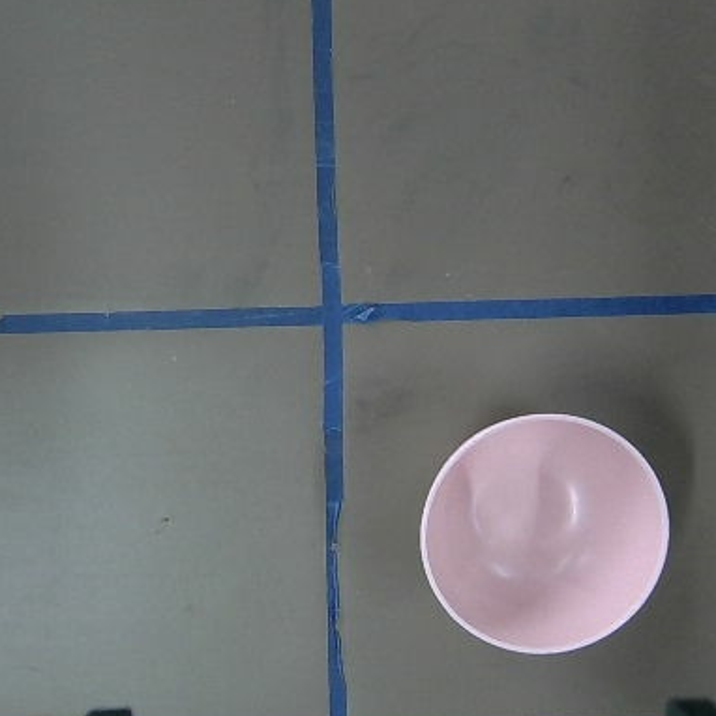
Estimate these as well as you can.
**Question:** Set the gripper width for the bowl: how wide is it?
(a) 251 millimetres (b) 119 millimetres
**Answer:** b

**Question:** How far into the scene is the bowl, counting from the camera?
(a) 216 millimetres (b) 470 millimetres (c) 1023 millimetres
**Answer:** b

